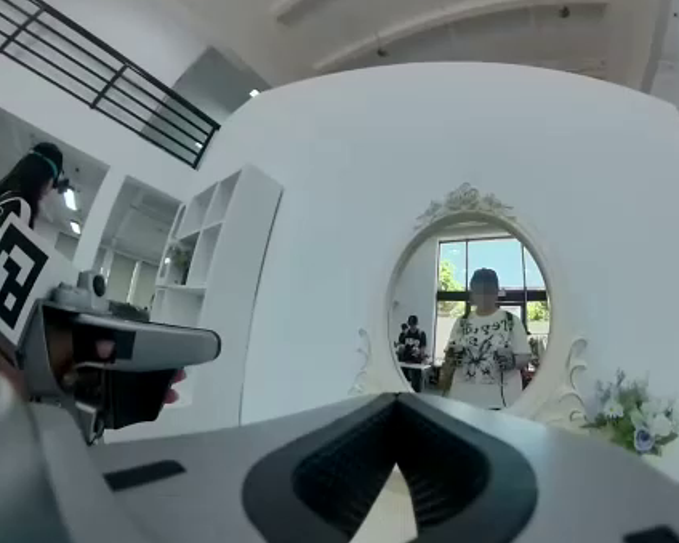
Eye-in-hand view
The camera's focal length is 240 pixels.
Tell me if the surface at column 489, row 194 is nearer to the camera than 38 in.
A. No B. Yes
B. Yes
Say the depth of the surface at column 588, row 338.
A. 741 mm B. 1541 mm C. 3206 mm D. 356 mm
D. 356 mm
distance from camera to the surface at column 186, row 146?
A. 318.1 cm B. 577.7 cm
A. 318.1 cm
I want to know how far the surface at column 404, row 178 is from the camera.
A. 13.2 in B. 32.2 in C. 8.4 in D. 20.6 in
B. 32.2 in
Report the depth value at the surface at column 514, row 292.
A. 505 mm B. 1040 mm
A. 505 mm
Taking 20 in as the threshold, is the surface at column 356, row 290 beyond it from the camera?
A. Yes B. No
A. Yes
